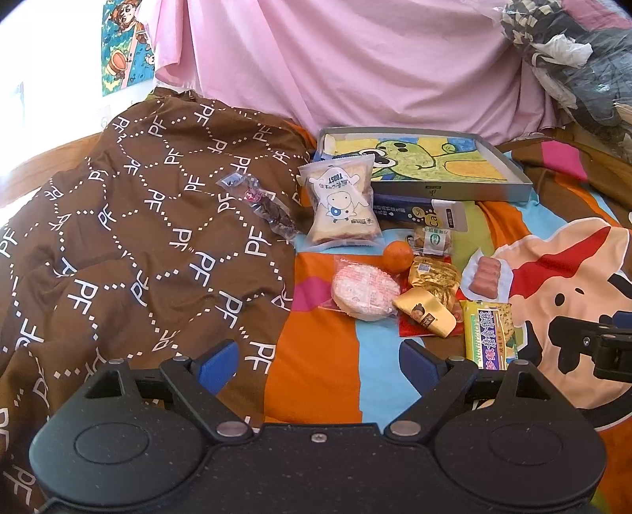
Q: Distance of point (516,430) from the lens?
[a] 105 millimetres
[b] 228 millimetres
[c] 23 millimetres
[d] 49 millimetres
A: d
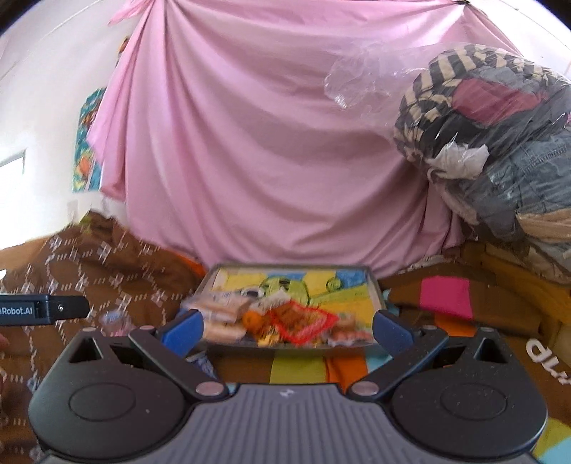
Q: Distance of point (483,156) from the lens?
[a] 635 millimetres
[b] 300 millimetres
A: b
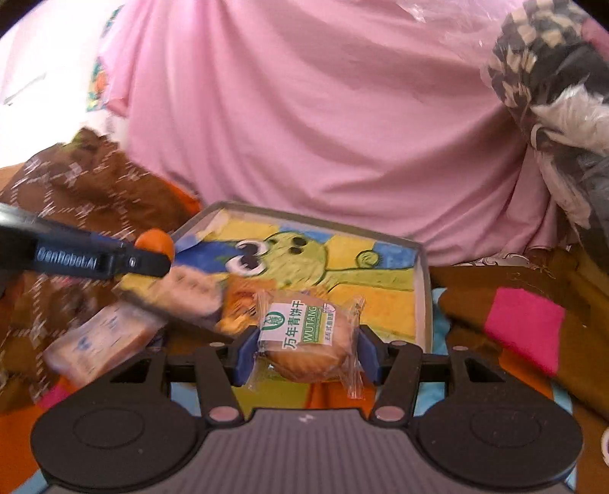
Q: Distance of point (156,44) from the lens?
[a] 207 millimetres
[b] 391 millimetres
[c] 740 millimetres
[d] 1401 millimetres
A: b
